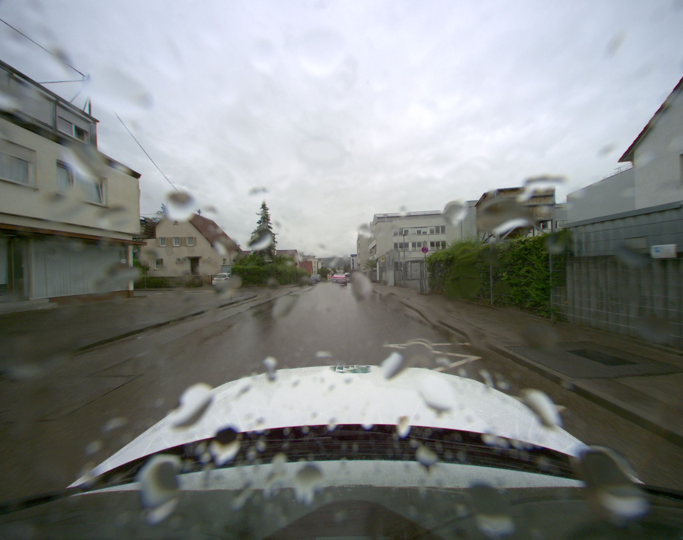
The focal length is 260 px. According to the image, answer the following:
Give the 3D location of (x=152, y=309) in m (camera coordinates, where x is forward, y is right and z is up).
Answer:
(10.35, -7.85, -1.64)

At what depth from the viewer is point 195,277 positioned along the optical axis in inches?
1127

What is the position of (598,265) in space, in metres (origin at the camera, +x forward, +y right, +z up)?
(5.29, 5.21, 0.06)

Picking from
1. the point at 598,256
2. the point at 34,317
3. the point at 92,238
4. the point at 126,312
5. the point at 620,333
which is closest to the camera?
the point at 620,333

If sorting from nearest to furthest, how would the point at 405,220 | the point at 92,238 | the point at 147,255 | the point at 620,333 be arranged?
the point at 620,333, the point at 92,238, the point at 147,255, the point at 405,220

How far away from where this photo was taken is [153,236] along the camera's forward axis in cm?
1556

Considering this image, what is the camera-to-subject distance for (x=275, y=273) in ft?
102

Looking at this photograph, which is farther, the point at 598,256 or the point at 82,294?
the point at 82,294

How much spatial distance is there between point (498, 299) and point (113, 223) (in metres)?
17.4

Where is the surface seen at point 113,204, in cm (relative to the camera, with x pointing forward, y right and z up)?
(1258, -1148, 311)

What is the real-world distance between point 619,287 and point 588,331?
3.43 ft

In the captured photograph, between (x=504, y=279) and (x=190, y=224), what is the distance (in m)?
34.8

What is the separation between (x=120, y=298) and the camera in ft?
43.4

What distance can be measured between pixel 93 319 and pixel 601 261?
13.8 meters

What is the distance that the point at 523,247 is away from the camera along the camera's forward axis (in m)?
7.25

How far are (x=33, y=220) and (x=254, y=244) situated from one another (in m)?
22.5

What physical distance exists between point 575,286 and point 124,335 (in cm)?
1100

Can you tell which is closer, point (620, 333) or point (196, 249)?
point (620, 333)

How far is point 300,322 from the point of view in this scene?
7.69 meters

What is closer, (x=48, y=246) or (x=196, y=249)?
(x=48, y=246)

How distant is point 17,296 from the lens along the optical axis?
9463 millimetres

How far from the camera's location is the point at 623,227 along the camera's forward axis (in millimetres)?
4989

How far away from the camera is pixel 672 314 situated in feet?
13.5
